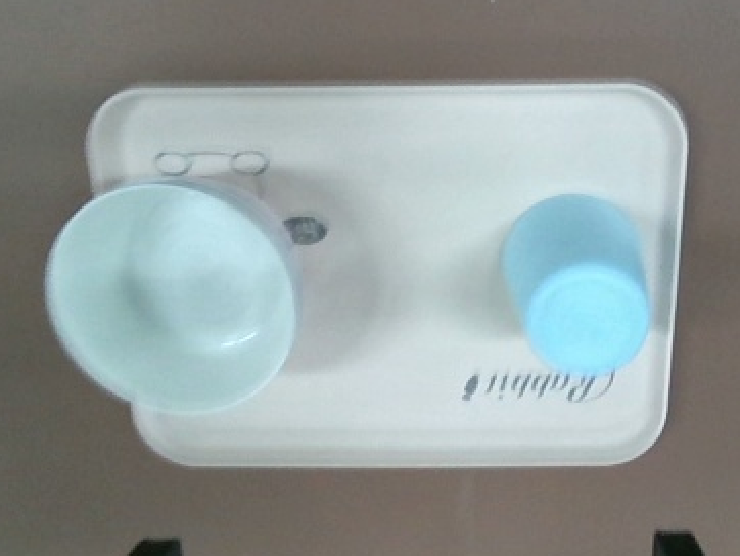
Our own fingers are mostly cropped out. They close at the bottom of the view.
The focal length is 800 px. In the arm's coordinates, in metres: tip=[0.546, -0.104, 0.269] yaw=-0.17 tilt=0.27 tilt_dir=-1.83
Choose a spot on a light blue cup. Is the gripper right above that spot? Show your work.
Light blue cup: pixel (573, 262)
Spot straight below the gripper: (462, 190)
Error right in the picture ≈ 0.051 m
Error up in the picture ≈ -0.012 m
Picture right, in the arm's axes = (cos(yaw), sin(yaw)) = (cos(-0.17), sin(-0.17)) = (0.986, -0.169)
Picture up, in the arm's axes = (-sin(yaw), cos(yaw)) = (0.169, 0.986)
Move = error right × picture right + error up × picture up = 0.051 × (0.986, -0.169) + (-0.012) × (0.169, 0.986) = (0.048, -0.020) m
New position = tip + move = (0.546, -0.104) + (0.048, -0.020) = (0.594, -0.124) m
Distance to move = √(0.048² + (-0.020)²) = 0.052 m
Lined up (within 0.02 m)? 0.052 ≥ 0.02, so no
